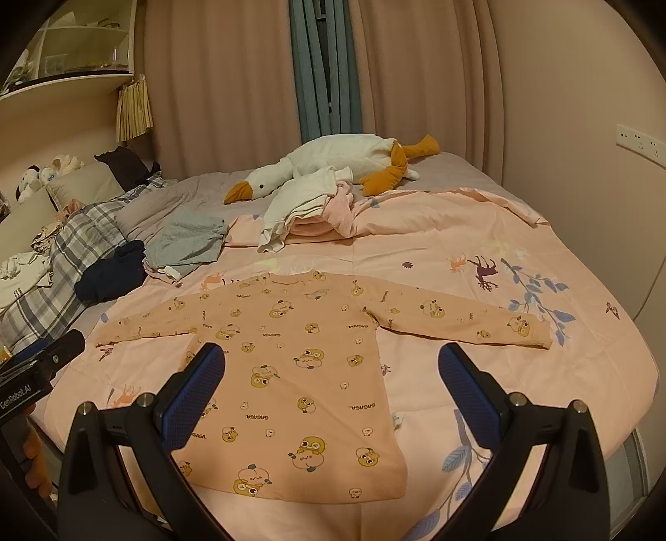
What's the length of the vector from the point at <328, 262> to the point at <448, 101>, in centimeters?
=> Looks like 128.5 centimeters.
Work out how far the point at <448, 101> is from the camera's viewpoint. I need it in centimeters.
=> The camera is 112.7 centimeters from the point at <448, 101>.
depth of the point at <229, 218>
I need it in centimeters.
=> Somewhere near 81.0 centimeters.
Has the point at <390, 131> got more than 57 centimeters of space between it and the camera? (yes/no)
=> yes
